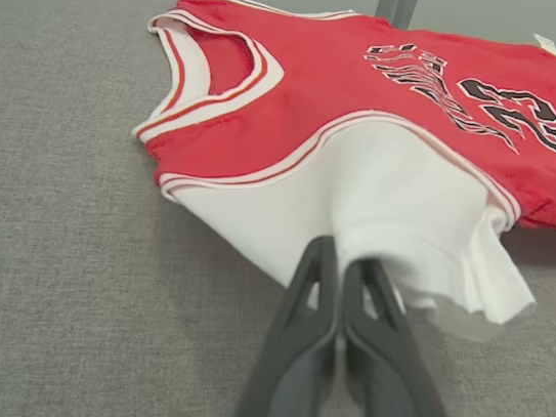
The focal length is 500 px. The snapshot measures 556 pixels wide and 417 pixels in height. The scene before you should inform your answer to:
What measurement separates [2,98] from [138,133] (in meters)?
0.08

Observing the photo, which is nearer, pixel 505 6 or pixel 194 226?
pixel 194 226

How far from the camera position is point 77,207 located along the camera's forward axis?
8.67 inches

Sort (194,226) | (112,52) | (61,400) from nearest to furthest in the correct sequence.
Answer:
1. (61,400)
2. (194,226)
3. (112,52)

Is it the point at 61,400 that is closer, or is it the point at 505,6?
the point at 61,400

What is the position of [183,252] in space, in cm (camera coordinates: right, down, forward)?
(-3.9, 1.8, 21.1)

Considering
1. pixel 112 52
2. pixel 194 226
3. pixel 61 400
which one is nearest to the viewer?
pixel 61 400

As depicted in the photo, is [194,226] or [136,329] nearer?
[136,329]

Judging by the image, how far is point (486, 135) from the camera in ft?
0.93

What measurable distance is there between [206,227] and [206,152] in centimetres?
4.1

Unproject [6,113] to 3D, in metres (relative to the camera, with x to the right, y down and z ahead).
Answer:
(-0.134, -0.047, 0.260)

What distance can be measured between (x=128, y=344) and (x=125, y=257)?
0.126 feet

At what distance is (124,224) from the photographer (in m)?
0.22

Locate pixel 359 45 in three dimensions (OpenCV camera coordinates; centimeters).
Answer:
(5.8, -11.6, 35.5)

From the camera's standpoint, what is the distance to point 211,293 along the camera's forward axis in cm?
19.9

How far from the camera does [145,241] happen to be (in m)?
0.21

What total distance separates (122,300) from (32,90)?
14.7 centimetres

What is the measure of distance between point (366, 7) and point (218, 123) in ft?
1.84

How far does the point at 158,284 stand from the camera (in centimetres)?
19.9

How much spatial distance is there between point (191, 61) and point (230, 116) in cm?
7.3

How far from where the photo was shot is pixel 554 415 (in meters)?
0.18

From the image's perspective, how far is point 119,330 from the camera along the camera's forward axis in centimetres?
18.4

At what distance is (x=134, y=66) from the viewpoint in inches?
12.17
